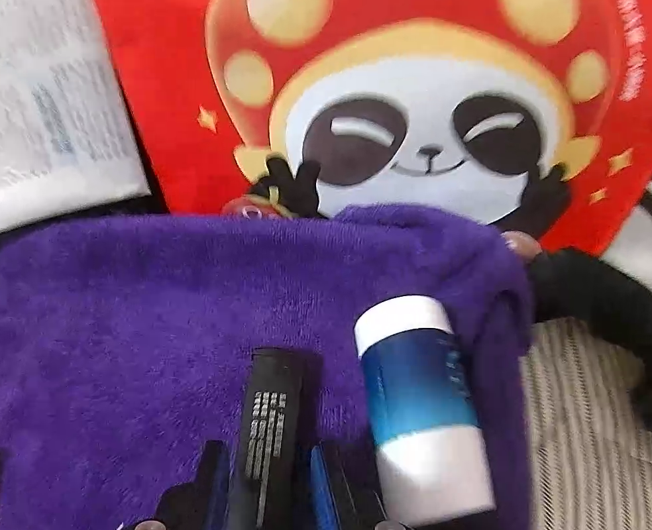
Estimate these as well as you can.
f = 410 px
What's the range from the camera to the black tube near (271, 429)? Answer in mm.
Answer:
Somewhere near 131 mm.
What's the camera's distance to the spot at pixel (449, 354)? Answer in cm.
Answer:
Its depth is about 13.0 cm.
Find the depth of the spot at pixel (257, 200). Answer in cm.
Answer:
The camera is 17.0 cm from the spot at pixel (257, 200).
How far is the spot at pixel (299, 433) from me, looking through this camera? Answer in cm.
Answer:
Looks like 13.5 cm.
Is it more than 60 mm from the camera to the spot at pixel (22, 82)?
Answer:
Yes
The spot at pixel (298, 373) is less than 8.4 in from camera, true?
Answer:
Yes
